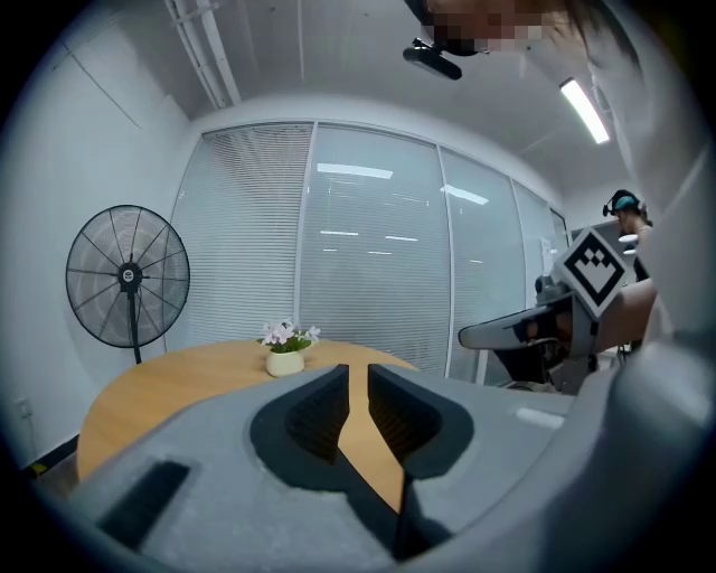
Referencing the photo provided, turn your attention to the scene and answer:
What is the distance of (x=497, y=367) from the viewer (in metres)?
1.251

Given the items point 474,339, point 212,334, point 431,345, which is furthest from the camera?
point 431,345

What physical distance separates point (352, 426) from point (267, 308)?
2.910ft

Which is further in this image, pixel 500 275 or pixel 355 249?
pixel 500 275

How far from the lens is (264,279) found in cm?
97.5

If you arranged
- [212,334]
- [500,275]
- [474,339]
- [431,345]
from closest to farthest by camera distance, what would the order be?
[474,339]
[212,334]
[431,345]
[500,275]

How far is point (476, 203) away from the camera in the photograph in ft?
4.279

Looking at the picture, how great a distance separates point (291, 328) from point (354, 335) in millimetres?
595

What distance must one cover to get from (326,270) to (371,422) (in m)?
0.869

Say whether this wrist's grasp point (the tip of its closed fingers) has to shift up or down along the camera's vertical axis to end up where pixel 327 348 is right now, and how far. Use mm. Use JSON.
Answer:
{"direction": "down", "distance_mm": 267}

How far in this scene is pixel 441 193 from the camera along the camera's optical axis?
48.64 inches

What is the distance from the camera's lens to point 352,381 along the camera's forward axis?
1.604ft

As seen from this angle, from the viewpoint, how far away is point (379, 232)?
1122mm

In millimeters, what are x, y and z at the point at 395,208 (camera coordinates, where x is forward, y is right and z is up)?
(1151, 276, 541)

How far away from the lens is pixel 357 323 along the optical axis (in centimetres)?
106.8

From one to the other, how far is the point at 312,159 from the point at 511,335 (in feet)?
4.673

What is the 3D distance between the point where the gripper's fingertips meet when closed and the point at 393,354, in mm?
1109

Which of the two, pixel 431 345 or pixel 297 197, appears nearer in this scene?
pixel 297 197

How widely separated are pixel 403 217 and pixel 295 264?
0.814 m

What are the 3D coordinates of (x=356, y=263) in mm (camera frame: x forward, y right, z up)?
(1084, -7, 127)

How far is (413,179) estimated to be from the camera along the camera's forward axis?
3.914 feet

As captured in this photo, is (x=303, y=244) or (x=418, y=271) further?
(x=418, y=271)

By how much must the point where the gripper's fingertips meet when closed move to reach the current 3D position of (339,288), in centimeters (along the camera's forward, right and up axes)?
(94.9, -12.0, 2.1)

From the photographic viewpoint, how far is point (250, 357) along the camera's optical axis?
0.580 m

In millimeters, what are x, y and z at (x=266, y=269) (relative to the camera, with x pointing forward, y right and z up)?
(981, -566, 88)

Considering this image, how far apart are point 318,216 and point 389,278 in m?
0.628

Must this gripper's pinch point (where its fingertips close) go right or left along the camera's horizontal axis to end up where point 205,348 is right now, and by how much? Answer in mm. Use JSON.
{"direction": "left", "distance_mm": 682}
